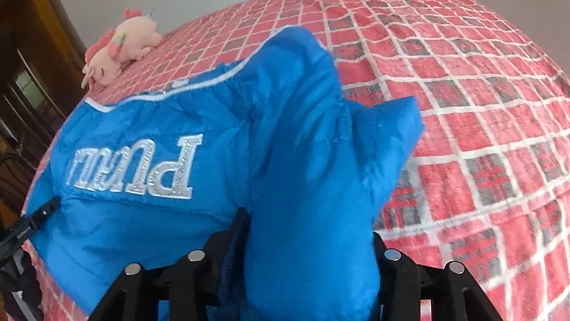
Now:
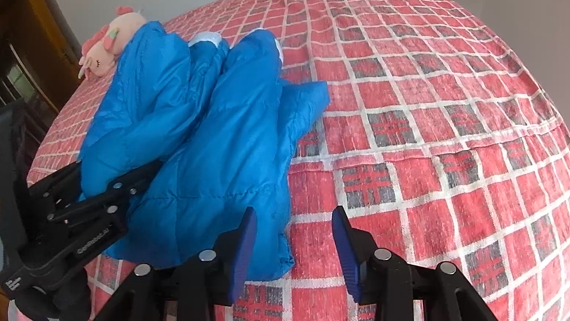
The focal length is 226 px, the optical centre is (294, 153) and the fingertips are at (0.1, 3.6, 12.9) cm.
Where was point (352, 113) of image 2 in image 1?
[448, 158]
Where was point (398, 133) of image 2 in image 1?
[499, 186]
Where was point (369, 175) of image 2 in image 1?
[478, 246]
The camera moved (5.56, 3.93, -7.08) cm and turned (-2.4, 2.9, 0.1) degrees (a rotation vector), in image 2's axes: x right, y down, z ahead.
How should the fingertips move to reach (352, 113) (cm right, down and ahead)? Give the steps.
Same point in image 1: (448, 158)
Lens distortion: too large to triangulate
Depth by eye ≈ 22.7 cm
Right of the camera ≈ 6.0 cm
Down from the camera ≈ -4.2 cm
From the fingertips = (right, down, depth) - fingertips = (6.0, -4.2, 22.7) - (0.1, 3.6, 12.9) = (5.9, -7.8, 9.8) cm
Between the fingers? no
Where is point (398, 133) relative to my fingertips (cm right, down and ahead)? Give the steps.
Same point in image 1: (499, 186)
Lens distortion: too large to triangulate
Depth by eye ≈ 20.2 cm
Right of the camera ≈ 10.0 cm
Down from the camera ≈ -1.9 cm
From the fingertips = (right, down, depth) - fingertips = (10.0, -1.9, 20.2) - (0.1, 3.6, 12.9) = (9.9, -5.5, 7.3) cm
Between the fingers? no
